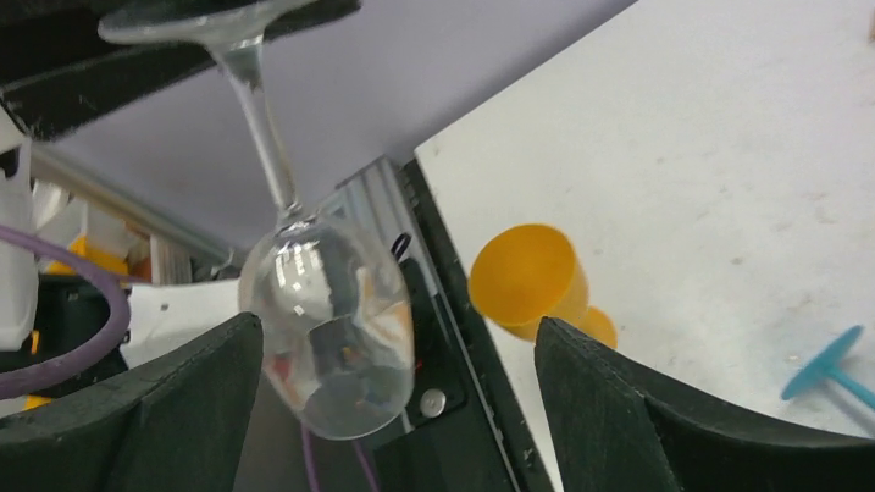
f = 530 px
Seen from the camera, the stem at pixel (238, 57) lies at a depth of 164mm.
Lining my fingers up with the stem at pixel (238, 57) takes a sideways move of 50mm to the left.
